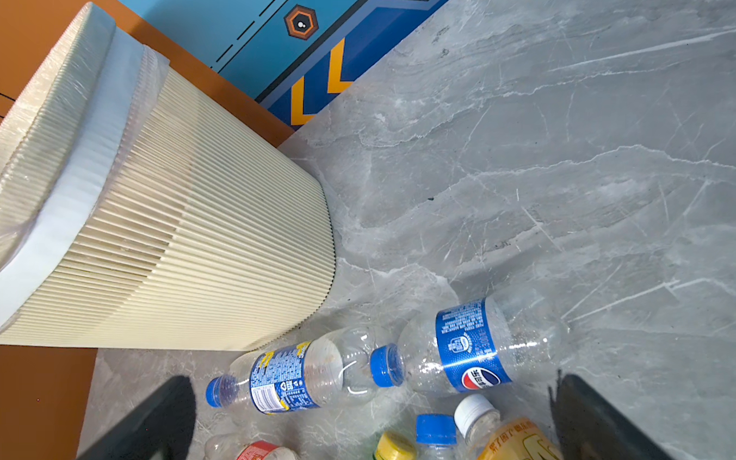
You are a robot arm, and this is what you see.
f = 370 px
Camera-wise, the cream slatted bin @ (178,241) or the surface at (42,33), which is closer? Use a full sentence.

Of the cream slatted bin @ (178,241) and the surface at (42,33), the shallower in depth is the cream slatted bin @ (178,241).

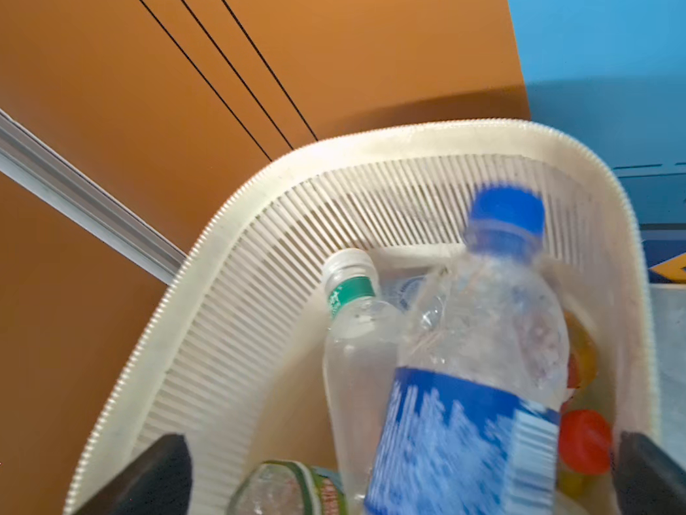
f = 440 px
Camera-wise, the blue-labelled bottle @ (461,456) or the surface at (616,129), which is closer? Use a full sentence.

Of the blue-labelled bottle @ (461,456) and the surface at (616,129), the shallower in depth is the blue-labelled bottle @ (461,456).

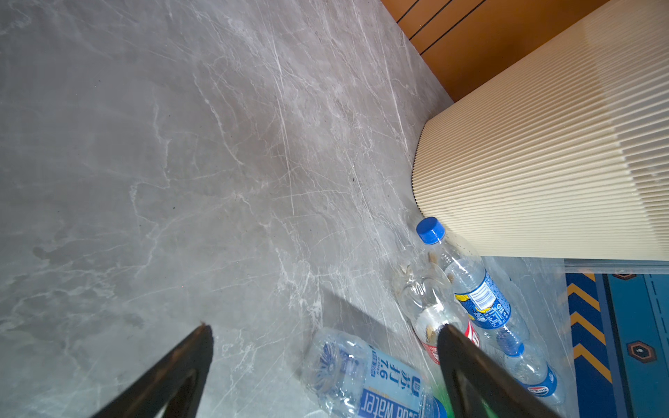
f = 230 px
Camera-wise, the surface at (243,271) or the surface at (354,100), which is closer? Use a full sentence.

Of the surface at (243,271) and the surface at (354,100), the shallower in depth is the surface at (243,271).

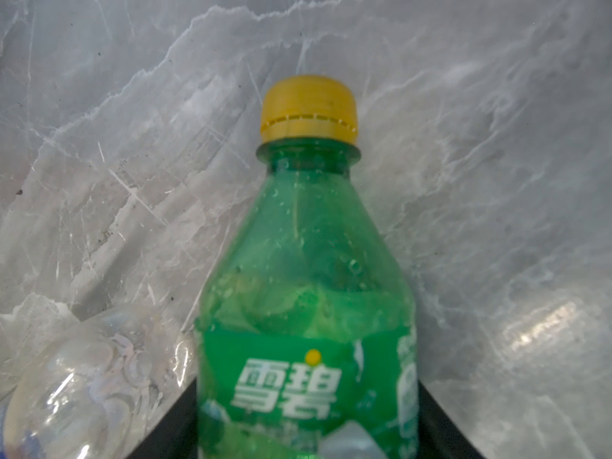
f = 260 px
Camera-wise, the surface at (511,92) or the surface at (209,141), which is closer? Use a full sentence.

Of the surface at (511,92) and the surface at (209,141), the shallower in depth is the surface at (511,92).

